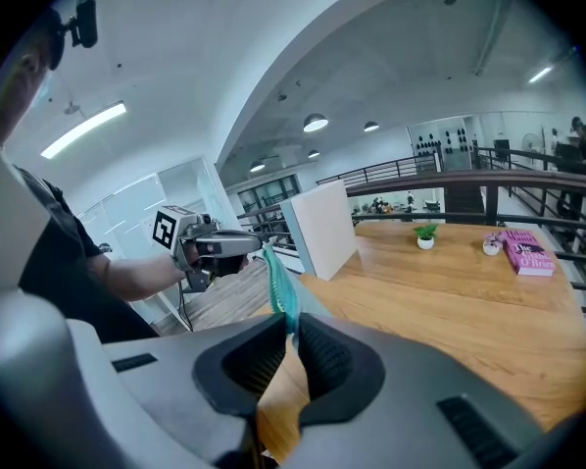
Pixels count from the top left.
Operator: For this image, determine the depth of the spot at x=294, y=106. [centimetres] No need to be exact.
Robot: approx. 333 cm
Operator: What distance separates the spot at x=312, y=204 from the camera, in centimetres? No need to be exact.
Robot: approx. 46 cm
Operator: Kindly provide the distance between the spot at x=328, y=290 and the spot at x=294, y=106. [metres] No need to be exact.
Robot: approx. 4.66 m
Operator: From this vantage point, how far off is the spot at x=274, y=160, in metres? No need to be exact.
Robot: approx. 5.26 m
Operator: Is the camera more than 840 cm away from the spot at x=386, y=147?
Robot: no
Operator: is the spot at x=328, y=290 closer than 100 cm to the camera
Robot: yes
